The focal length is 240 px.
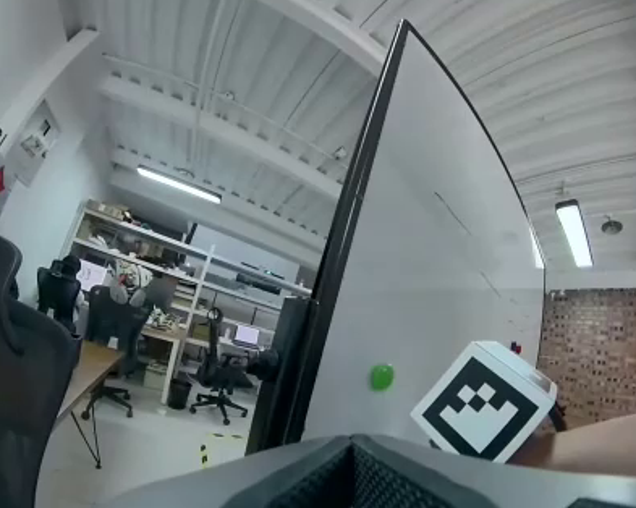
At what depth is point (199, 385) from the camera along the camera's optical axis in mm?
2845

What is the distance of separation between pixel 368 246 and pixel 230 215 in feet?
14.622

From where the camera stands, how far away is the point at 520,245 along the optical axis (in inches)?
25.50

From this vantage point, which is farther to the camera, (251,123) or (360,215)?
(251,123)

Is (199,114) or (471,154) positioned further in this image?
(199,114)

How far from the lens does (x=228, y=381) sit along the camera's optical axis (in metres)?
2.458

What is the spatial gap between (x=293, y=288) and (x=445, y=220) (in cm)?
406.6

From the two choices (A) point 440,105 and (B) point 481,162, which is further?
(B) point 481,162

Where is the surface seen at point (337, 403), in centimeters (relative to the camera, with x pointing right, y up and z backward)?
(1.6, -14.4, -20.6)

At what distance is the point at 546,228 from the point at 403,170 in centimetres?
349.6

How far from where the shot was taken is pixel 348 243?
0.800 feet

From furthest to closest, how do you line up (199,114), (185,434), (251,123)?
1. (251,123)
2. (199,114)
3. (185,434)

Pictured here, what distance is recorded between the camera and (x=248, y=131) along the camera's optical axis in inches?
108.17

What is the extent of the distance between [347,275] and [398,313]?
0.088m

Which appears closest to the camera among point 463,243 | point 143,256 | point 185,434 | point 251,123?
point 463,243

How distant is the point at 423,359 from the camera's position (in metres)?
0.286

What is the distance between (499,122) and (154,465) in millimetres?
3781

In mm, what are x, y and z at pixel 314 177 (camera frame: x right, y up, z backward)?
(-48, 950, -3063)

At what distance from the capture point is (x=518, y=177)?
6.699ft

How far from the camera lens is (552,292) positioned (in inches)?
104.80

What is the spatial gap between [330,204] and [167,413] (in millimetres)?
3406

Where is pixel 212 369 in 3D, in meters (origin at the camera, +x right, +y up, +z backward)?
(-1.180, -1.203, -2.377)

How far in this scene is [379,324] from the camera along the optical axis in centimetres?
25.0
